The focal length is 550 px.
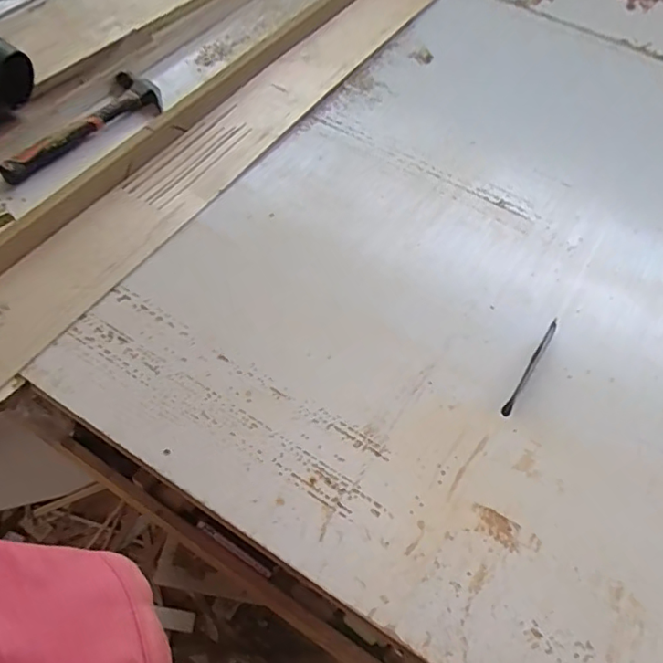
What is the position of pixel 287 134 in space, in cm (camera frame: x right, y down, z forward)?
(-7.4, -30.8, 93.0)

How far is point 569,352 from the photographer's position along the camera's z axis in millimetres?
732

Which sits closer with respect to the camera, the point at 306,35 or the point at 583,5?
the point at 306,35

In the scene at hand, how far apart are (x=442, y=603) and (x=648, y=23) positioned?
132.0 cm

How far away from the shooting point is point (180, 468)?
0.58 m

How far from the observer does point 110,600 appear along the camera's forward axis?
0.916 ft

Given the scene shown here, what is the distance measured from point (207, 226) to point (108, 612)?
1.947 ft

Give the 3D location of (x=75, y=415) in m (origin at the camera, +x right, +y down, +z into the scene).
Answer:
(-0.290, 0.096, 0.602)

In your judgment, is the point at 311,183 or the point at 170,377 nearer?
the point at 170,377

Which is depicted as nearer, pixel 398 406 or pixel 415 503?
pixel 415 503

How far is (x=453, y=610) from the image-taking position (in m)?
0.53

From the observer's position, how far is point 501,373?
699 millimetres

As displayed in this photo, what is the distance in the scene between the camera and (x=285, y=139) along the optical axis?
3.038ft

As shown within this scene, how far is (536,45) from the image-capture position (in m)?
1.21

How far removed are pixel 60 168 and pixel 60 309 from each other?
0.747 feet

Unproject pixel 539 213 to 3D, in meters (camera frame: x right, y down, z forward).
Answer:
(0.308, -0.171, 0.882)

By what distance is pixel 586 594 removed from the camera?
55.3 centimetres

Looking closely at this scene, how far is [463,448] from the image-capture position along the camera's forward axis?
636mm

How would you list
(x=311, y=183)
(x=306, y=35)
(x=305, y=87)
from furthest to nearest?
(x=306, y=35) → (x=305, y=87) → (x=311, y=183)

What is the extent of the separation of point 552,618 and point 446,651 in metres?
0.12

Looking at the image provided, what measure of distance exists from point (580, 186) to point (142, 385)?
745 mm

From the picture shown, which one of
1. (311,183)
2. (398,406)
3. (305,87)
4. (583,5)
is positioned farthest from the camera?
(583,5)

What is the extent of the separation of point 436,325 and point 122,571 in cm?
51.5
